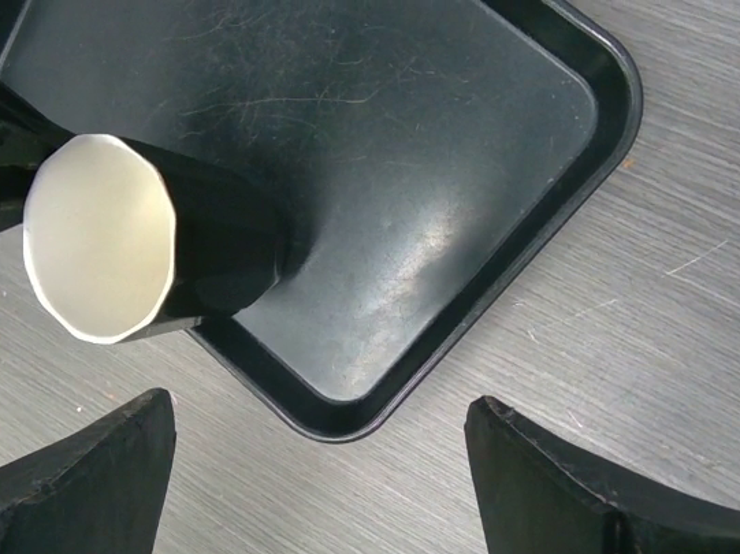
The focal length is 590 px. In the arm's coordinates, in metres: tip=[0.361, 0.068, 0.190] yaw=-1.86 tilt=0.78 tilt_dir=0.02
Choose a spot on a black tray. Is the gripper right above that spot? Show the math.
Black tray: at (428, 119)
Where the gripper would land: (419, 325)
Gap right in the picture ≈ 0.004 m
Gap up in the picture ≈ 0.106 m
Picture right, in the arm's axes = (cos(yaw), sin(yaw)) = (cos(-1.86), sin(-1.86)) = (-0.285, -0.958)
Picture up, in the arm's axes = (-sin(yaw), cos(yaw)) = (0.958, -0.285)
Move = gap right * picture right + gap up * picture up = 0.004 * (-0.285, -0.958) + 0.106 * (0.958, -0.285) = (0.100, -0.034) m
New position = tip + move = (0.361, 0.068) + (0.100, -0.034) = (0.461, 0.034) m
Distance to move = sqrt(0.100^2 + (-0.034)^2) = 0.106 m
Lined up (within 0.02 m)? 0.106 >= 0.02, so no
